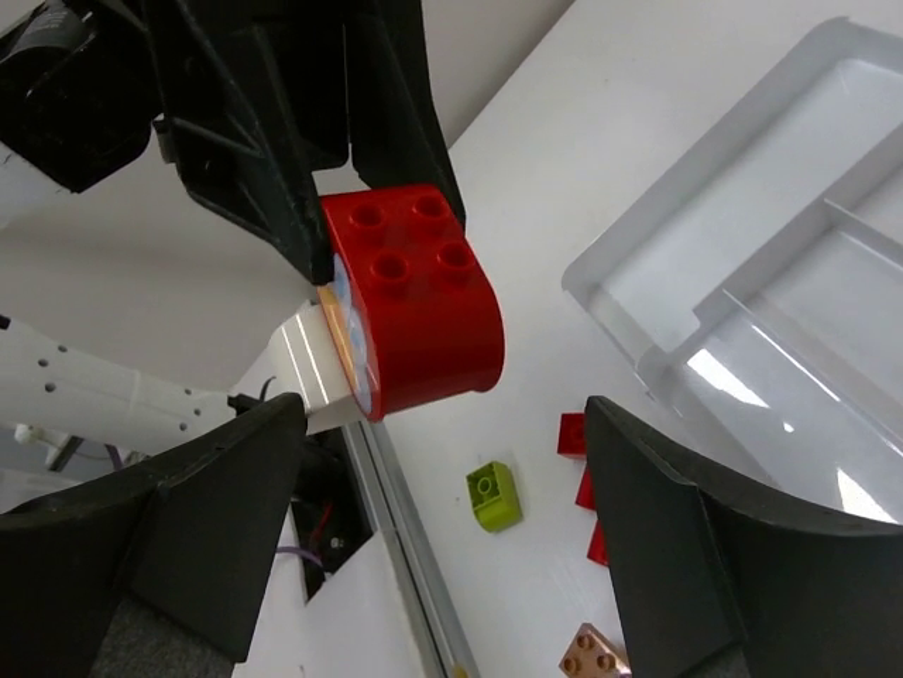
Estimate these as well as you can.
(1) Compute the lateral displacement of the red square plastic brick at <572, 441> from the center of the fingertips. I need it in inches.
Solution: My estimate is 3.4 inches right.
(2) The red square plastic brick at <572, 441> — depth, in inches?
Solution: The camera is 16.2 inches from the red square plastic brick at <572, 441>.
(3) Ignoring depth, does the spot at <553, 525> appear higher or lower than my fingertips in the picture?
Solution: In the picture, the spot at <553, 525> appears lower than the fingertips.
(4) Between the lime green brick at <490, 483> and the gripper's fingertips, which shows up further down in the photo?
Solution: In the photo, the lime green brick at <490, 483> appears further down.
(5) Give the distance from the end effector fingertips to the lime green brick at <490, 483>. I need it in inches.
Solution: About 12.5 inches from the lime green brick at <490, 483>.
